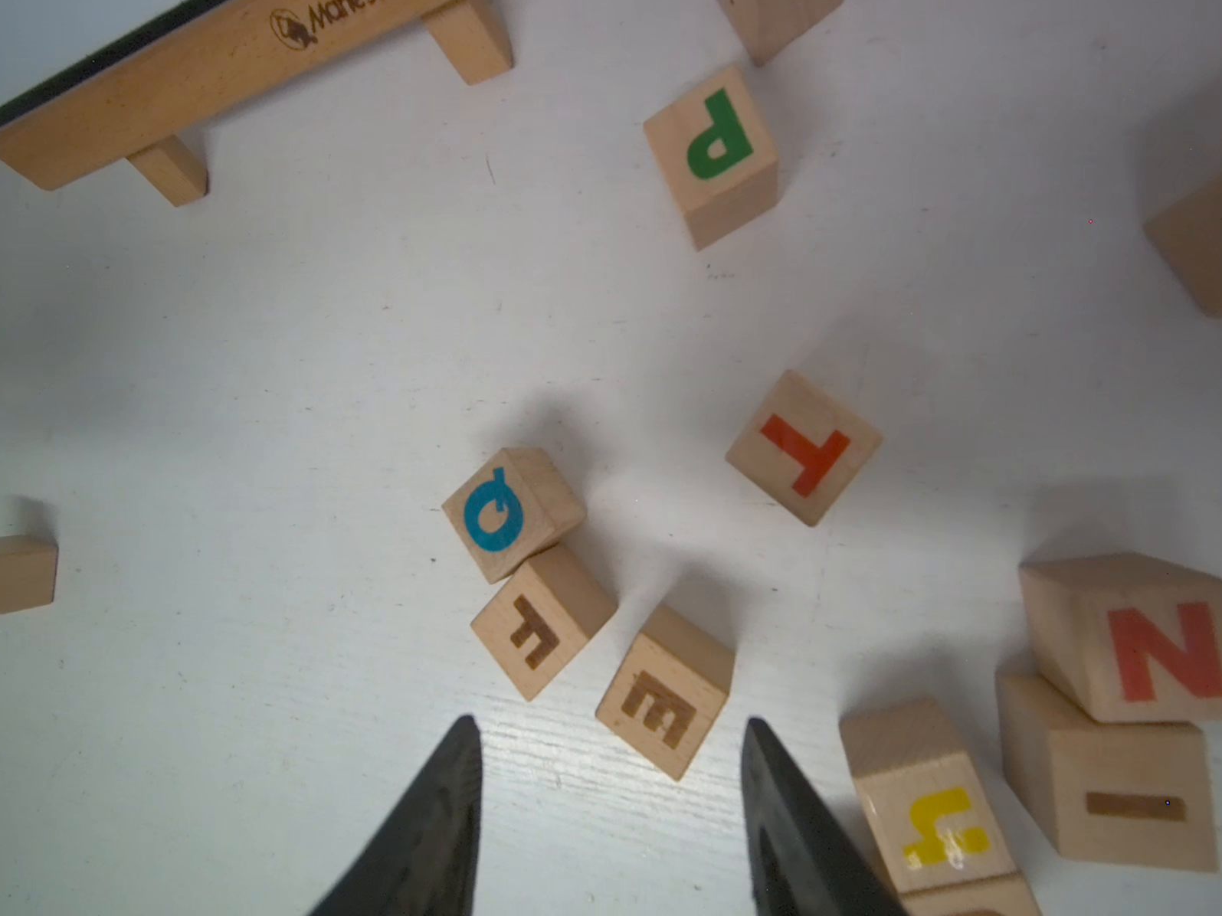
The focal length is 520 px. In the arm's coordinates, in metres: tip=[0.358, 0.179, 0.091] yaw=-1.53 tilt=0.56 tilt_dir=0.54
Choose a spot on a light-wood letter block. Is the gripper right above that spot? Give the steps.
Light-wood letter block: at (1109, 786)
Going straight down, the gripper lands at: (671, 643)
Gap right in the picture ≈ 0.102 m
Gap up in the picture ≈ -0.020 m
Picture right, in the arm's axes = (cos(yaw), sin(yaw)) = (cos(-1.53), sin(-1.53)) = (0.041, -0.999)
Picture up, in the arm's axes = (-sin(yaw), cos(yaw)) = (0.999, 0.041)
Move = gap right × picture right + gap up × picture up = 0.102 × (0.041, -0.999) + (-0.020) × (0.999, 0.041) = (-0.016, -0.103) m
Goal = tip + move = (0.358, 0.179) + (-0.016, -0.103) = (0.342, 0.076) m
Distance to move = √((-0.016)² + (-0.103)²) = 0.104 m
Lined up (within 0.02 m)? 0.104 ≥ 0.02, so no
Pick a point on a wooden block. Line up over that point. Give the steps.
Wooden block: at (716, 155)
Going straight down, the gripper lands at: (671, 643)
Gap right in the picture ≈ 0.013 m
Gap up in the picture ≈ 0.129 m
Picture right, in the arm's axes = (cos(yaw), sin(yaw)) = (cos(-1.53), sin(-1.53)) = (0.041, -0.999)
Picture up, in the arm's axes = (-sin(yaw), cos(yaw)) = (0.999, 0.041)
Move = gap right × picture right + gap up × picture up = 0.013 × (0.041, -0.999) + 0.129 × (0.999, 0.041) = (0.129, -0.008) m
Goal = tip + move = (0.358, 0.179) + (0.129, -0.008) = (0.487, 0.171) m
Distance to move = √(0.129² + (-0.008)²) = 0.129 m
Lined up before moving (within 0.02 m)? 0.129 ≥ 0.02, so no
